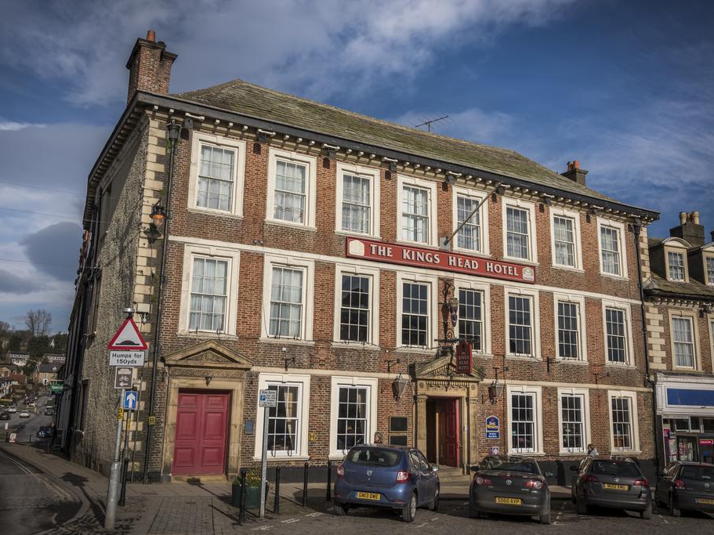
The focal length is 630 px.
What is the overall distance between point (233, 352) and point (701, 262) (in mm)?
23527

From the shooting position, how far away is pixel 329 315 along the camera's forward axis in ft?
65.0

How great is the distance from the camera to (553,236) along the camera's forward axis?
25.1 m

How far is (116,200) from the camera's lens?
2232cm

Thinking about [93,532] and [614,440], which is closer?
[93,532]

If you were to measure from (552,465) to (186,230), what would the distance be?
15.2 metres

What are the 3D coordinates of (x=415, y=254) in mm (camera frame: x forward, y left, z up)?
(21749, -2014, 431)

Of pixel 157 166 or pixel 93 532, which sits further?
pixel 157 166

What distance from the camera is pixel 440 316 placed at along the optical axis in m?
21.9

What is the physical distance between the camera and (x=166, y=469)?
1662cm

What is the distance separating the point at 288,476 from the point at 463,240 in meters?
10.4

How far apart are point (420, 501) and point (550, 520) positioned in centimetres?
296

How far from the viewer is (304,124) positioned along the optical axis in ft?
69.3

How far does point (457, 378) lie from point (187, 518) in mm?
11533

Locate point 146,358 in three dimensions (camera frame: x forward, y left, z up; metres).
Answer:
(16.99, 5.65, -2.44)

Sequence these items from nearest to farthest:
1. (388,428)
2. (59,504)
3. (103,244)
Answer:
(59,504)
(388,428)
(103,244)

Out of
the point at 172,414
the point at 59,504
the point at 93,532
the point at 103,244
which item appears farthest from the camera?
the point at 103,244

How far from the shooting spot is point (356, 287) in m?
20.6

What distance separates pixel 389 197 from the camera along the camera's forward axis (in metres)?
21.8

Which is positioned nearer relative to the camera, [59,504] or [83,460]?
[59,504]

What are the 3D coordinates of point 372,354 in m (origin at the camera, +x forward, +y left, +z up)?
(20.32, -0.50, -2.79)

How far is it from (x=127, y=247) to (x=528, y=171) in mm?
17159

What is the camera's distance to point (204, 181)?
18.8 meters
